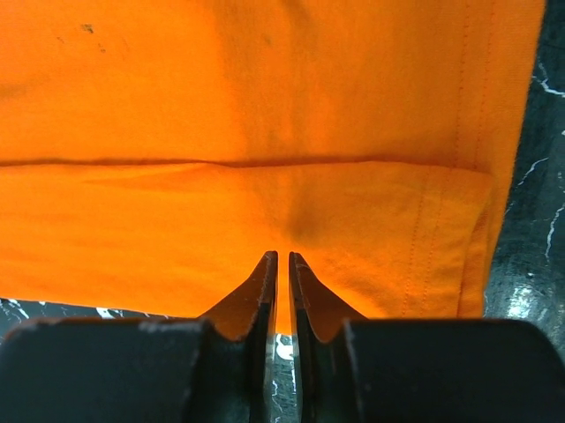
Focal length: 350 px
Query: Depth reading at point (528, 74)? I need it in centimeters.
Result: Estimated at 10.6 centimetres.
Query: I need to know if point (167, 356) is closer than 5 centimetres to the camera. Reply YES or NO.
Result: YES
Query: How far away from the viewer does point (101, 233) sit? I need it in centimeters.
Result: About 18.7 centimetres from the camera.
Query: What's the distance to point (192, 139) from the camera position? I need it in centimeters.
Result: I'd say 14.5 centimetres.
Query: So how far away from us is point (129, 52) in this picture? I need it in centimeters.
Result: Point (129, 52) sits about 13.3 centimetres away.
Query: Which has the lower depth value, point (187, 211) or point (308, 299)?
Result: The closer one is point (308, 299).
